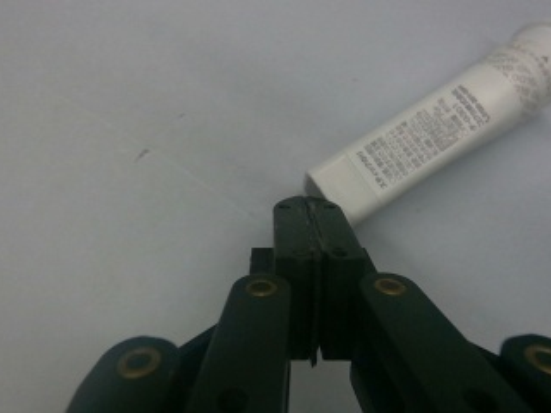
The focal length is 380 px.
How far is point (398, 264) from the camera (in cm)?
11.6
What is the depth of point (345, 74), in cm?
13.3
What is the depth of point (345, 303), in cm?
7.5
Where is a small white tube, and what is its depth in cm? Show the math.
Pixel: (534, 71)
Edges: (430, 93), (468, 150)
Apparent size = √((468 - 430)² + (150 - 93)²) = 69 px
Actual size ≈ 2.1 cm
Depth = focal length × actual size / apparent size = 380 × 2.1 / 69 = 11.6 cm
